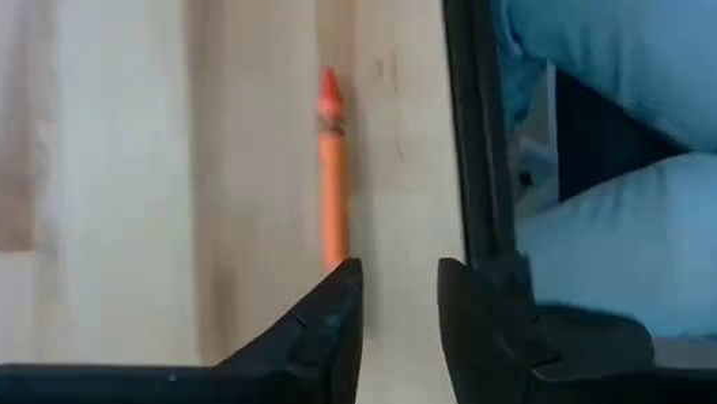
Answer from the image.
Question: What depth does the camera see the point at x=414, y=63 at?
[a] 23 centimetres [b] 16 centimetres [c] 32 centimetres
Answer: b

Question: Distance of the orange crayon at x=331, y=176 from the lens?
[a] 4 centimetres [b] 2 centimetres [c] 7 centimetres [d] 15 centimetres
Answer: d

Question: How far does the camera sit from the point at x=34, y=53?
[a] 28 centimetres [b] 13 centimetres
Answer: b

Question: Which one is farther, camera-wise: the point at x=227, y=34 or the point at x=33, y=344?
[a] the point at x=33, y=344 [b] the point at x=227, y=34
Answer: b

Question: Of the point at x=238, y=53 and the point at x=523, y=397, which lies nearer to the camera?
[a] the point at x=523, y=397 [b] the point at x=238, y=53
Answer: a

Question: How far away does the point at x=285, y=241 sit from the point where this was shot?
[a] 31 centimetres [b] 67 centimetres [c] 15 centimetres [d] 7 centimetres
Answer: c

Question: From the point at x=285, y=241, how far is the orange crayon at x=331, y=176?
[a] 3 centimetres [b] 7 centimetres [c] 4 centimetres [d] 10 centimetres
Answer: a

